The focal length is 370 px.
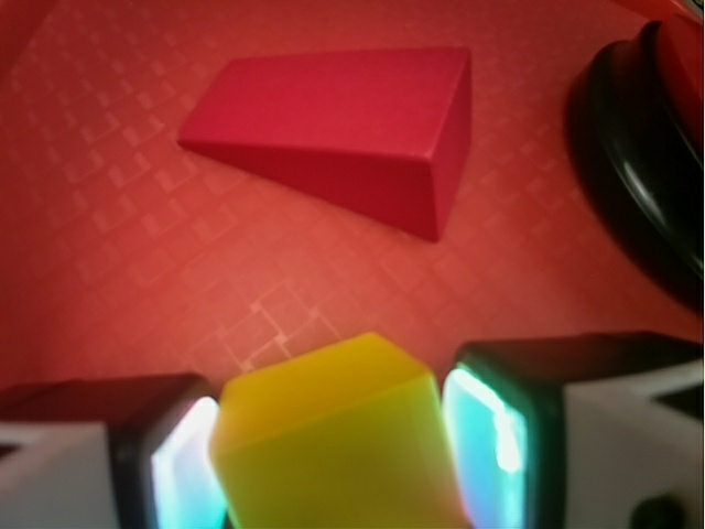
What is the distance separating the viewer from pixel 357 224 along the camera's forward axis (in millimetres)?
85

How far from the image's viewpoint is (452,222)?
0.09 m

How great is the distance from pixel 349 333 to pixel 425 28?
97 mm

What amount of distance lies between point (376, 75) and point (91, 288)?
76mm

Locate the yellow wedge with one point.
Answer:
(336, 440)

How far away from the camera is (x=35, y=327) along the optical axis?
73 mm

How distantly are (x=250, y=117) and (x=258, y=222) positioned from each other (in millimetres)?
24

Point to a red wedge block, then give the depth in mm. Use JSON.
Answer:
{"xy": [340, 127], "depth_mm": 71}

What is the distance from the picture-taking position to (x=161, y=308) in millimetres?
76

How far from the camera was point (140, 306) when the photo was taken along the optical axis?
76mm

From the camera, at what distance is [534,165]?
0.305 ft

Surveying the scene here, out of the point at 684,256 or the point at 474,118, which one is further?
the point at 474,118

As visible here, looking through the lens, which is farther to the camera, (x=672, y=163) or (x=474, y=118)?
(x=474, y=118)

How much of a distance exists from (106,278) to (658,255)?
127 mm

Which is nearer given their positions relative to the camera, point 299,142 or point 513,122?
point 299,142

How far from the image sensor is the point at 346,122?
0.07 meters

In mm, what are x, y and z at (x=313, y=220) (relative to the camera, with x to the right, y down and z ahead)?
(-5, -11, 84)

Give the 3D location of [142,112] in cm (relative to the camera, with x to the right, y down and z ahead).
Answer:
(-5.1, -4.1, 9.2)

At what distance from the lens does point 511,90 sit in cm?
10.2
